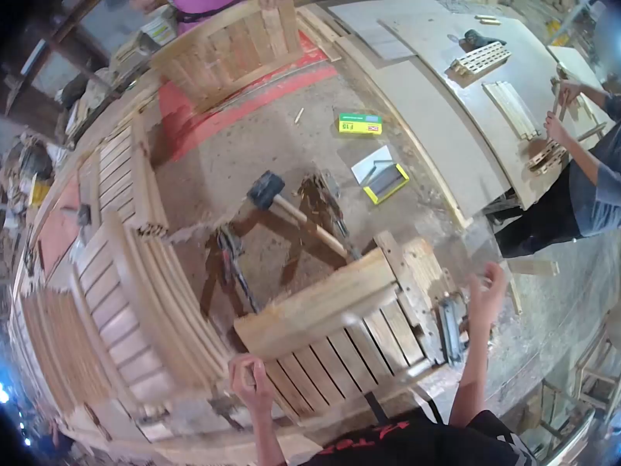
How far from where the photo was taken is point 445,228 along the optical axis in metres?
0.595

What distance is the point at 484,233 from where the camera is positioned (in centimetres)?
57.8

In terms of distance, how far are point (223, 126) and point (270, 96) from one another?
0.586 ft

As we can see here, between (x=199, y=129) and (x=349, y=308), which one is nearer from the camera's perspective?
(x=349, y=308)

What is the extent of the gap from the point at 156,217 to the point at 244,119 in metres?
0.404

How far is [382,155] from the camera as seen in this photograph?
600 mm

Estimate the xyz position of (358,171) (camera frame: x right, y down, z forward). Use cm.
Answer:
(12.5, -16.1, 60.3)

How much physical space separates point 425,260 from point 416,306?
0.122m

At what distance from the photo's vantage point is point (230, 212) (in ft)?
2.119

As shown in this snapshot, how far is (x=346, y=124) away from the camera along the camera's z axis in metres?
0.625

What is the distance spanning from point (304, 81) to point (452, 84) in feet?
1.589

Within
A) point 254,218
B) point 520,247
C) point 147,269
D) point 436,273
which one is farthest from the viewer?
point 520,247

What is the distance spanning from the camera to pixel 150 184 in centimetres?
63.0

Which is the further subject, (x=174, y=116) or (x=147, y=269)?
(x=174, y=116)

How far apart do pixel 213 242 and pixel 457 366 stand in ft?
2.560

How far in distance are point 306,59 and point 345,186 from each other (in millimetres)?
486

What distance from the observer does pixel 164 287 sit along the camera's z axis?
501 millimetres

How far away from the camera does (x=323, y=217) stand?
2.069ft

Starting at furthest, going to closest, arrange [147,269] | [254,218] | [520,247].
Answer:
[520,247]
[254,218]
[147,269]

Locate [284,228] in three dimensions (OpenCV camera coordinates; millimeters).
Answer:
(-68, -12, 636)

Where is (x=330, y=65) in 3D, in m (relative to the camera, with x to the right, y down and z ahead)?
(0.056, -0.568, 0.665)

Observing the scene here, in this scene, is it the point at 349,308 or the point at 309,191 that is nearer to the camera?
the point at 349,308

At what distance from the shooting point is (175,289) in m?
0.541
